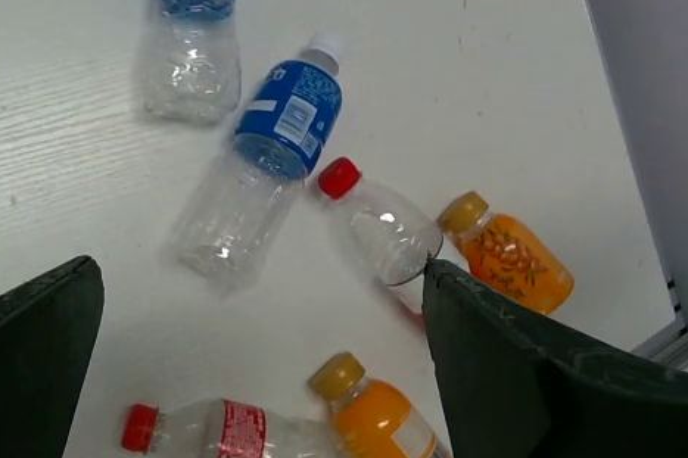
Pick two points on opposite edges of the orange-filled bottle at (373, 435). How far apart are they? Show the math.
Physical size ≈ 5.8 cm
Edge pixels: (351, 453), (411, 406)
Size in the image = √((411 - 351)² + (453 - 406)²) = 76 px
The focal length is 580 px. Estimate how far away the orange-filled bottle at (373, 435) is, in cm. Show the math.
Depth = focal length × physical size / size in the image = 580 × 5.8 / 76 = 44.3 cm
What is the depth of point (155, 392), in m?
0.42
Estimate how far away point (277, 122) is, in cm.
40.7
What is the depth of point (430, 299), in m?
0.14
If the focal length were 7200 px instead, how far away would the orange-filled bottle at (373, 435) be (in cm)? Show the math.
Depth = focal length × physical size / size in the image = 7200 × 5.8 / 76 = 549.5 cm
